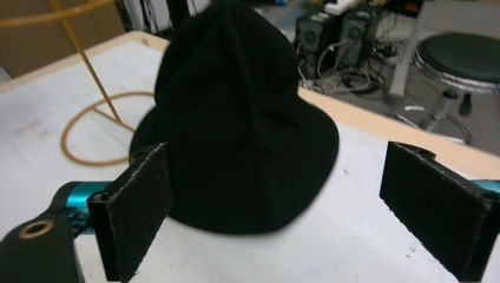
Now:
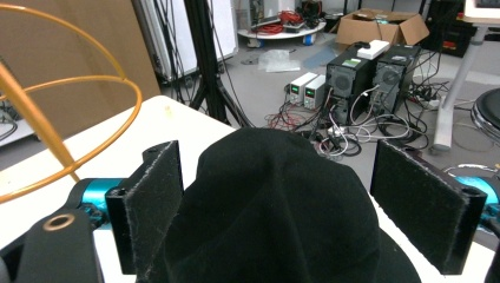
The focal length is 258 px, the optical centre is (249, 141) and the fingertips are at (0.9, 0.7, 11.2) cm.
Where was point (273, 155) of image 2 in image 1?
[225, 3]
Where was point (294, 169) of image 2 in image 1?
[238, 11]
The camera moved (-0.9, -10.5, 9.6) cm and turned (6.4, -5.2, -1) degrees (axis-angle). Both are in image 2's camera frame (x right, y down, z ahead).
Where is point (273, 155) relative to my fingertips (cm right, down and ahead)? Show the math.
Same point in image 1: (225, 3)
Lens distortion: small
With the camera's turn undone = (225, 3) rotated by (-6.4, 5.2, 1) degrees = (251, 38)
Shift in y = 38 - 155 = -117 px
Pixels from centre = 38 - 141 = -103 px
Depth = (focal length * move down - pixels from centre * move ahead) / shift = (258 * (-10.5) - (-103) * 9.6) / (-117) = (-2709 - (-988.8)) / (-117) = -1720.2 / (-117) = 14.7 cm
Right of the camera = (x - centre x) * depth / focal length = (273 - 249) * 14.7 / 258 = 1.4 cm
Down from the camera = (y - centre y) * depth / focal length = (155 - 141) * 14.7 / 258 = 0.8 cm
From the fingertips = (right, down, depth) - fingertips = (1.4, 0.8, 14.7) - (0.9, 0.7, 11.2) = (0.5, 0.1, 3.5) cm
Between the fingers? no
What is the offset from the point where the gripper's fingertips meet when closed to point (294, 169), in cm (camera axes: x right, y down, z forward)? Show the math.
Same point in image 1: (238, 11)
Lens distortion: small
With the camera's turn undone = (238, 11) rotated by (-6.4, 5.2, 1) degrees = (263, 45)
Shift in y = 45 - 169 = -124 px
Pixels from centre = 45 - 141 = -96 px
Depth = (focal length * move down - pixels from centre * move ahead) / shift = (258 * (-10.5) - (-96) * 9.6) / (-124) = (-2709 - (-921.6)) / (-124) = -1787.4 / (-124) = 14.4 cm
Right of the camera = (x - centre x) * depth / focal length = (294 - 249) * 14.4 / 258 = 2.5 cm
Down from the camera = (y - centre y) * depth / focal length = (169 - 141) * 14.4 / 258 = 1.6 cm
From the fingertips = (right, down, depth) - fingertips = (2.5, 1.6, 14.4) - (0.9, 0.7, 11.2) = (1.6, 0.9, 3.2) cm
Between the fingers? no
